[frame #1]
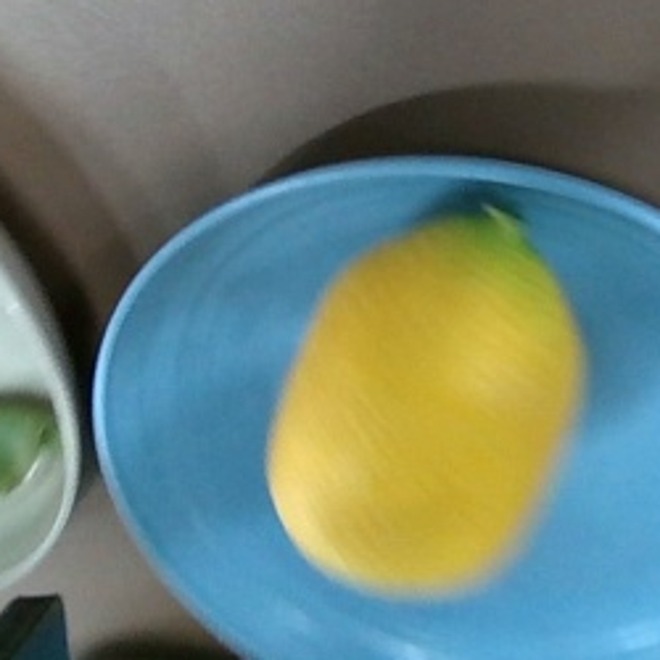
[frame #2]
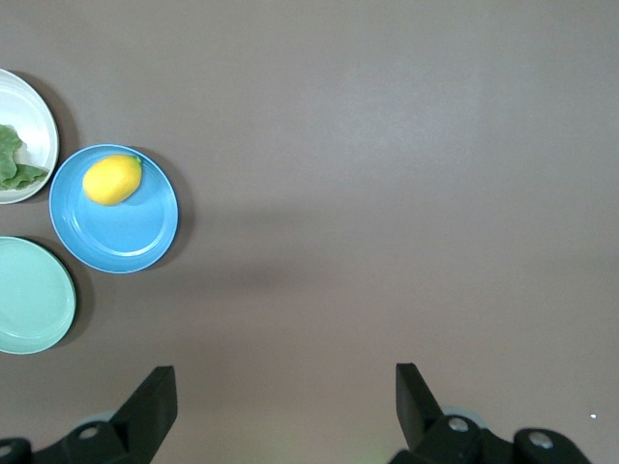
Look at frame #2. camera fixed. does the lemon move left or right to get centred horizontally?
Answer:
right
